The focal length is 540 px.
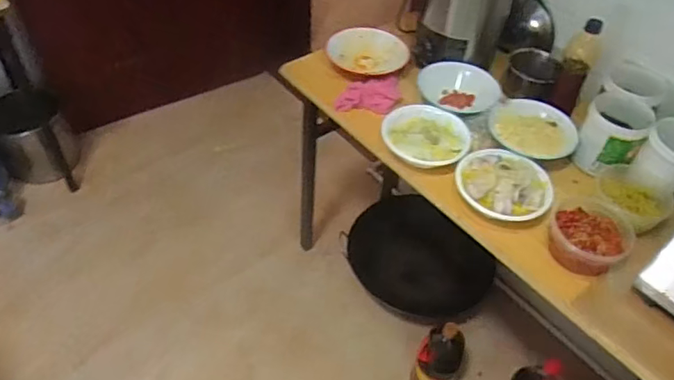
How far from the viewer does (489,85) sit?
3.661ft

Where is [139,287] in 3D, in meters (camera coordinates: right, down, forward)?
(-0.622, 0.307, 1.703)

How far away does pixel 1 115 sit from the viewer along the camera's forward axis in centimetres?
162.5

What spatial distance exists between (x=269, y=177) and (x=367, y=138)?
38.82 inches

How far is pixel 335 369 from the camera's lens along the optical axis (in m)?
1.567

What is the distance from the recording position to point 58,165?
1808 mm

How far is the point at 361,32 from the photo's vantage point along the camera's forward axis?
4.181 feet

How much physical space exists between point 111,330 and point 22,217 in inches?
21.02

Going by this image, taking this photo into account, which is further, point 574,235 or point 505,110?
point 505,110

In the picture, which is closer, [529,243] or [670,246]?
[670,246]

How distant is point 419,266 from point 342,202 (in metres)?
0.339

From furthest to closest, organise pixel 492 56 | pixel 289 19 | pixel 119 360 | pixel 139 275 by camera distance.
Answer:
pixel 289 19 → pixel 139 275 → pixel 119 360 → pixel 492 56

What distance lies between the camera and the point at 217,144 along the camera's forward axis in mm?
2071

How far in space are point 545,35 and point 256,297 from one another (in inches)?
41.02

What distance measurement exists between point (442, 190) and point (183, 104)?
139.9cm

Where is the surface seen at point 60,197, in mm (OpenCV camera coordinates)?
(-931, 25, 1824)

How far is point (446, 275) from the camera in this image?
1763 millimetres

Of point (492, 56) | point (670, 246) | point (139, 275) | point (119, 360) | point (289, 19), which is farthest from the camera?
point (289, 19)

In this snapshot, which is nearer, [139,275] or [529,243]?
[529,243]

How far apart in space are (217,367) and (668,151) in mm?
1186

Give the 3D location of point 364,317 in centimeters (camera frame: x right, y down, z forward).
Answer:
(8.4, 38.7, 165.0)

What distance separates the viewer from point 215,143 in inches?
81.60

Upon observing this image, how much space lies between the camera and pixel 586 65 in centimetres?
103.6
